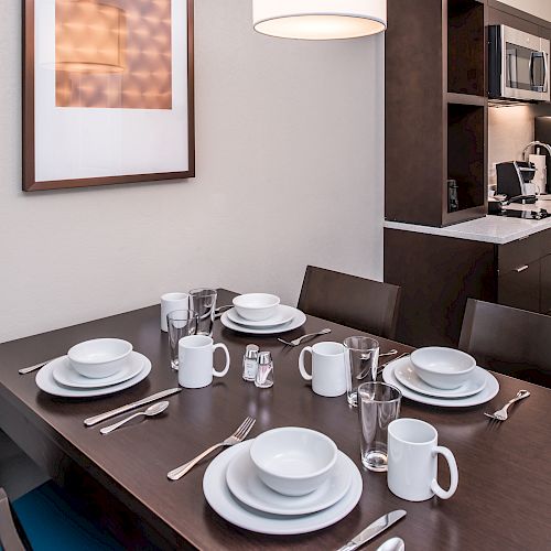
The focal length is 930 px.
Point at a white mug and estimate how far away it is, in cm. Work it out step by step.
Position in the image: (417, 461)
Edge pixels: (400, 419), (430, 497)
Size in the image = √((430 − 400)² + (497 − 419)²) = 84 px
Real size ≈ 12.7 cm
Distance from the camera = focal length × real size / size in the image = 930 × 12.7 / 84 = 140.6 cm
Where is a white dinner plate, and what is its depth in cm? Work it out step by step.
Position in the image: (268, 519)
Edge pixels: (203, 492), (348, 512)
Size in the image = √((348 − 203)² + (512 − 492)²) = 146 px
Real size ≈ 21.6 cm
Distance from the camera = focal length × real size / size in the image = 930 × 21.6 / 146 = 137.6 cm
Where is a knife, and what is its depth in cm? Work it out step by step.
Position in the image: (130, 407)
Edge pixels: (84, 423), (180, 388)
Size in the image = √((180 − 84)² + (423 − 388)²) = 102 px
Real size ≈ 18.2 cm
Distance from the camera = focal length × real size / size in the image = 930 × 18.2 / 102 = 165.9 cm
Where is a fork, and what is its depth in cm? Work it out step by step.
Position in the image: (227, 442)
Edge pixels: (169, 477), (256, 421)
Size in the image = √((256 − 169)² + (477 − 421)²) = 103 px
Real size ≈ 17.8 cm
Distance from the camera = focal length × real size / size in the image = 930 × 17.8 / 103 = 160.7 cm
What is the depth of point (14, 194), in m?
2.119
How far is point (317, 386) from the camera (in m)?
1.778
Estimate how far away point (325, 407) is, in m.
1.727
